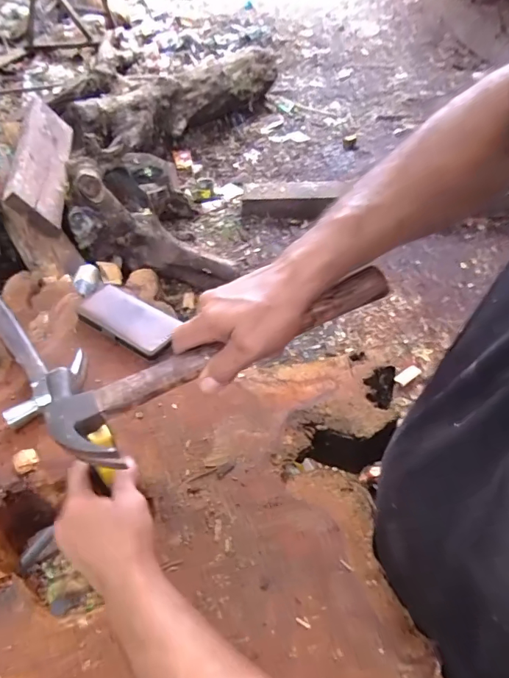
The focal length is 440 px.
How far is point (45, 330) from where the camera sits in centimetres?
63.4

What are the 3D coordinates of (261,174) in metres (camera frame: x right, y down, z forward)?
(0.004, -1.009, 2.825)

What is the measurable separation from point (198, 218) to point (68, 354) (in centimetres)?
187.6

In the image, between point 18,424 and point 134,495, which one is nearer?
point 134,495

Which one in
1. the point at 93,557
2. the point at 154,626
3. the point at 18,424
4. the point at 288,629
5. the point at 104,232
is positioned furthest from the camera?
the point at 104,232

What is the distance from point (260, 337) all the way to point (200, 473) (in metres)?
0.213

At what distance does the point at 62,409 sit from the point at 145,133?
2.564 m

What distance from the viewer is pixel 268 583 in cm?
41.5

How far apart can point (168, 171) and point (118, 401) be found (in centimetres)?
227.0

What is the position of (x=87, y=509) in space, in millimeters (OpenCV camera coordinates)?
(-155, 157, 370)

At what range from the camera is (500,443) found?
25.5 centimetres

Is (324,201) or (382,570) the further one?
(324,201)

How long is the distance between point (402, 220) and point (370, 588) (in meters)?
0.333

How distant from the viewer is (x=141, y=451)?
497mm

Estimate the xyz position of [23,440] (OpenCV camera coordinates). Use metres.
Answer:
(-0.294, 0.128, 0.505)

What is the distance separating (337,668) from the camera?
37.2 cm

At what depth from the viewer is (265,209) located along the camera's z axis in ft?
8.040

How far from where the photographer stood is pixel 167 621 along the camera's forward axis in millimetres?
286

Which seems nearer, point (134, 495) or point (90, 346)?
point (134, 495)

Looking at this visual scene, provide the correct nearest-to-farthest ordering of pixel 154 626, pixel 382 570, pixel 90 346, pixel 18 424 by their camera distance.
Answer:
pixel 154 626 → pixel 382 570 → pixel 18 424 → pixel 90 346

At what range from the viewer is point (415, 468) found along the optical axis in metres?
0.332

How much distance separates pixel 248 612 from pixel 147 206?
1878 millimetres

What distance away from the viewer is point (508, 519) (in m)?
0.227
